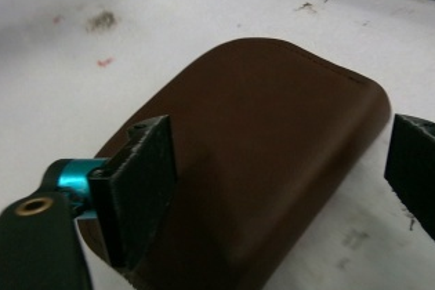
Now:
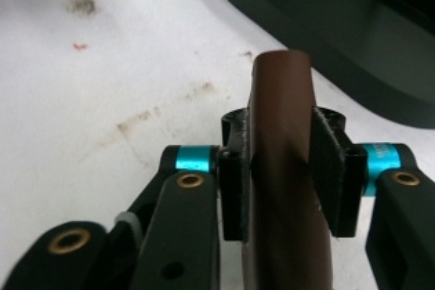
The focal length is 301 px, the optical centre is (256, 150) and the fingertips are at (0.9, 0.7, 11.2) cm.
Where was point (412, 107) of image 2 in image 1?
out of view
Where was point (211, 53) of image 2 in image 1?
[259, 19]
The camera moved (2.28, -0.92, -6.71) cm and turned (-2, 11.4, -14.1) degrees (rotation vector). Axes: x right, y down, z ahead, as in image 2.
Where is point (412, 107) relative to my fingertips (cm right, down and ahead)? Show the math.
In image 1: out of view, so can't triangulate
Depth ≈ 21.4 cm
Right of the camera = (x − centre x) × depth ÷ focal length = (412 − 256) × 21.4 ÷ 301 = 11.1 cm
Down from the camera = (y − centre y) × depth ÷ focal length = (107 − 150) × 21.4 ÷ 301 = -3.1 cm
From the fingertips = (right, down, depth) − fingertips = (11.1, -3.1, 21.4) − (0.9, 0.7, 11.2) = (10.2, -3.8, 10.2) cm
Between the fingers? no
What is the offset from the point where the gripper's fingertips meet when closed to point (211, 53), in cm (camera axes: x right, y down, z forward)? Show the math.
In image 1: (259, 19)
Lens distortion: small
With the camera's turn undone = (259, 19) rotated by (2, -11.4, 14.1) degrees = (233, 3)
Disparity in y = 3 − 53 = -50 px
Pixels from centre = 3 − 150 = -147 px
Depth = (focal length × move down − pixels from centre × move ahead) ÷ disparity = (301 × (-0.92) − (-147) × (-6.71)) ÷ (-50) = (-276.92 − 986.37) ÷ (-50) = -1263.29 ÷ (-50) = 25.3 cm
Right of the camera = (x − centre x) × depth ÷ focal length = (211 − 256) × 25.3 ÷ 301 = -3.8 cm
Down from the camera = (y − centre y) × depth ÷ focal length = (53 − 150) × 25.3 ÷ 301 = -8.2 cm
From the fingertips = (right, down, depth) − fingertips = (-3.8, -8.2, 25.3) − (0.9, 0.7, 11.2) = (-4.7, -8.9, 14.1) cm
Between the fingers? no
